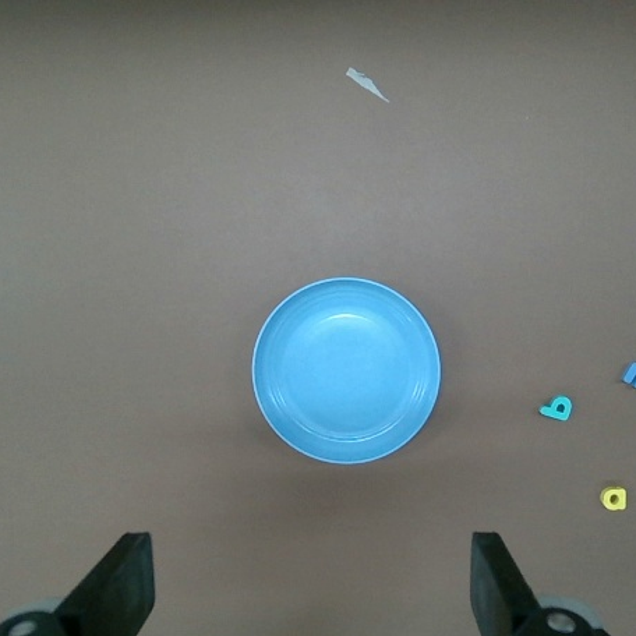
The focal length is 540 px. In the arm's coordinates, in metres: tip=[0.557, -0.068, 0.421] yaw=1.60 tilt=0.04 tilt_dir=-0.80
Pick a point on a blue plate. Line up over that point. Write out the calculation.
Blue plate: pixel (345, 354)
Going straight down, the gripper lands at: (349, 353)
Gap right in the image ≈ -0.005 m
Gap up in the image ≈ -0.001 m
Image right, in the arm's axes = (cos(yaw), sin(yaw)) = (cos(1.60), sin(1.60)) = (-0.029, 1.000)
Image up, in the arm's axes = (-sin(yaw), cos(yaw)) = (-1.000, -0.029)
Move = gap right × image right + gap up × image up = -0.005 × (-0.029, 1.000) + (-0.001) × (-1.000, -0.029) = (0.001, -0.005) m
Goal = tip + move = (0.557, -0.068) + (0.001, -0.005) = (0.558, -0.073) m
Distance to move = √(0.001² + (-0.005)²) = 0.005 m
Already lined up (within 0.02 m)? 0.005 < 0.02, so yes
